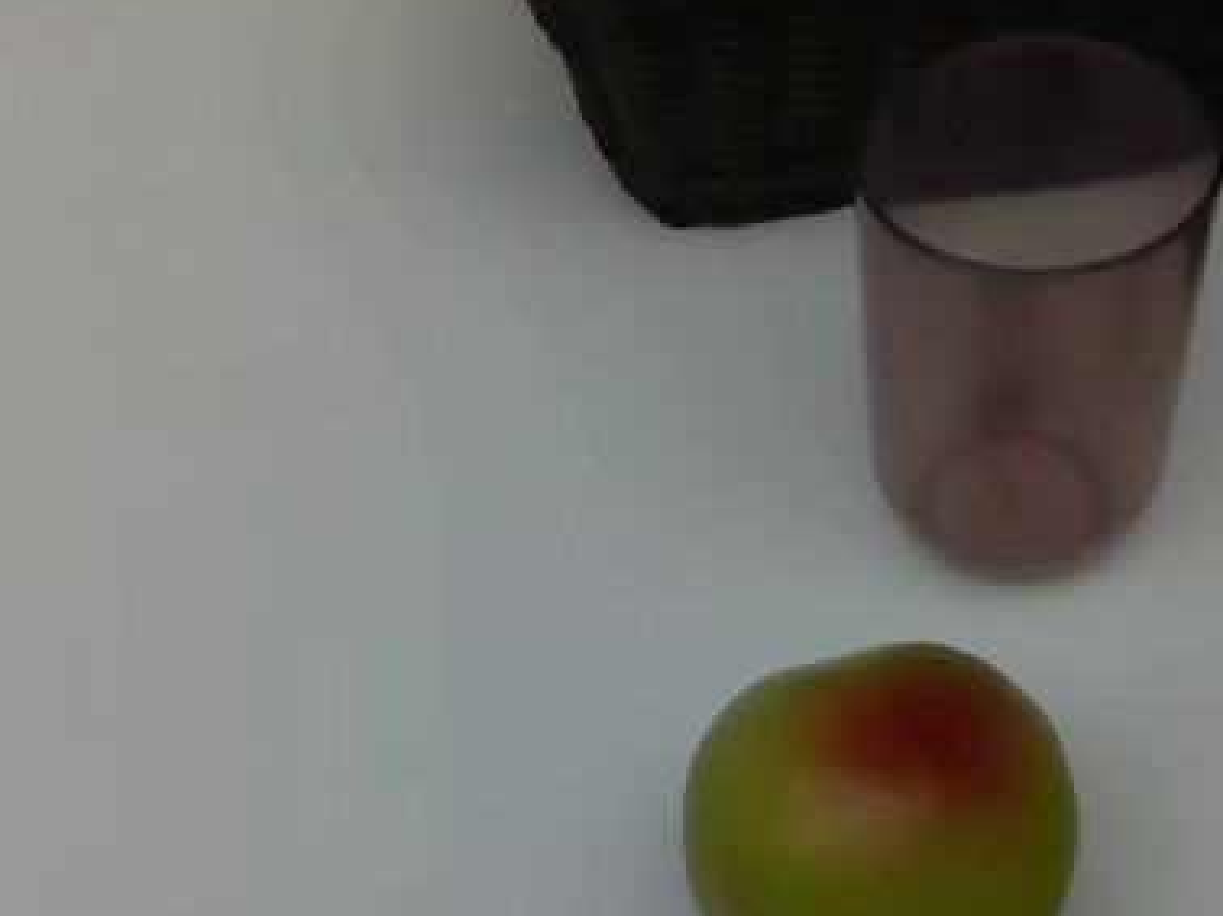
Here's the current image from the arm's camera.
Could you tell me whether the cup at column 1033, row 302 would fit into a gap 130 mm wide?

yep

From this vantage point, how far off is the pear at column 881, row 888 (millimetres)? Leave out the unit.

333

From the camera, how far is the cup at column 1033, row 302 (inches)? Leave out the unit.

14.0

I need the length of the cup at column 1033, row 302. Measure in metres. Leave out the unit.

0.111

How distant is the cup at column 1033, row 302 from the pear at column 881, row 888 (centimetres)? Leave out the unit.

11.0

